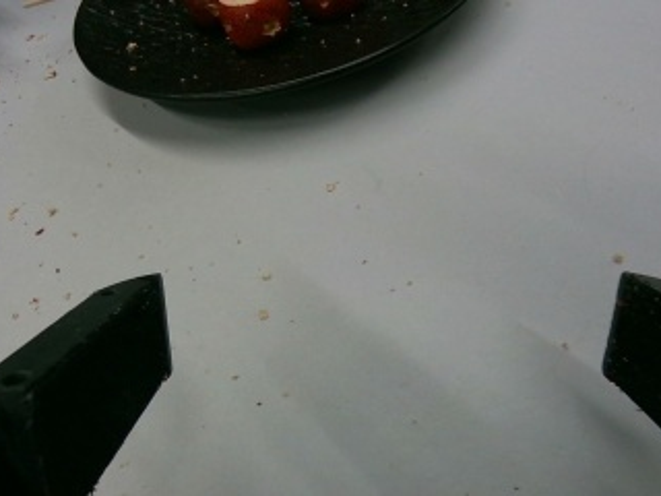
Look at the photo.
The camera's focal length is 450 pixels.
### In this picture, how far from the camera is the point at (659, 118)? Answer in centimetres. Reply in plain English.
The z-distance from the camera to the point at (659, 118) is 14.6 centimetres.

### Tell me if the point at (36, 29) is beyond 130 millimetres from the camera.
yes

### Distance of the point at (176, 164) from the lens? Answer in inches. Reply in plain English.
Looking through the camera, the point at (176, 164) is about 7.3 inches away.

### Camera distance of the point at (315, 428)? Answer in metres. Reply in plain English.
In this image, the depth of the point at (315, 428) is roughly 0.115 metres.

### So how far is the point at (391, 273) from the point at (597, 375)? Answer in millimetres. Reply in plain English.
The Euclidean distance from the point at (391, 273) to the point at (597, 375) measures 60 millimetres.

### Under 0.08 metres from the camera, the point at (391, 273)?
no

